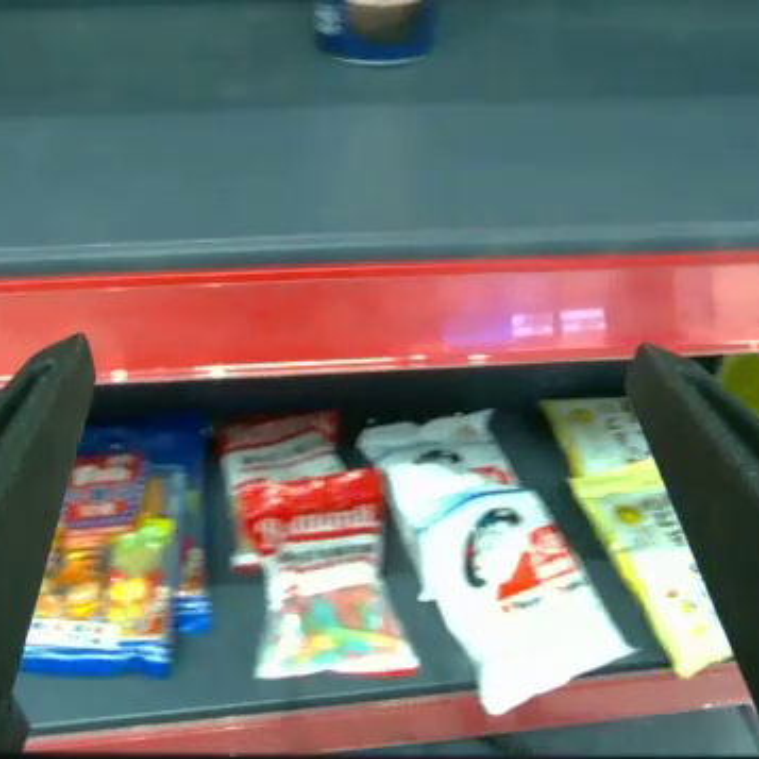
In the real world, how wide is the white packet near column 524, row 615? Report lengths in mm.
Approximately 116 millimetres.
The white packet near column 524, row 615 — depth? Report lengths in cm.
Approximately 54.6 centimetres.
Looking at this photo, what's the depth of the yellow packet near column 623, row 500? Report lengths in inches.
Approximately 25.3 inches.
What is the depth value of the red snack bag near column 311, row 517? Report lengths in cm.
Approximately 61.4 centimetres.
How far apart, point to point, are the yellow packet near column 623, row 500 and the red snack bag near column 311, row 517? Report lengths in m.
Approximately 0.288 metres.
